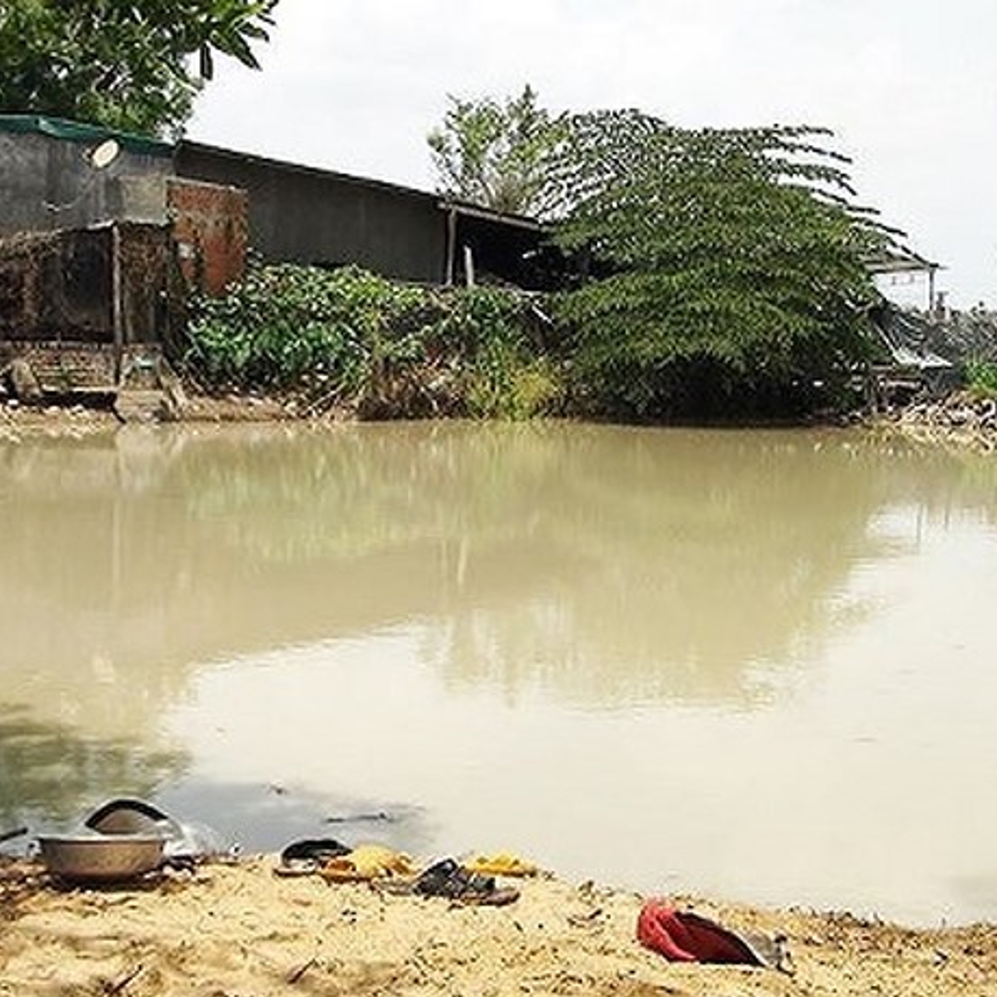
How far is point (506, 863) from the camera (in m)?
4.406
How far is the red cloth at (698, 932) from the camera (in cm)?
360.9
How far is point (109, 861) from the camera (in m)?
4.035
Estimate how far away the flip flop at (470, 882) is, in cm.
411.3
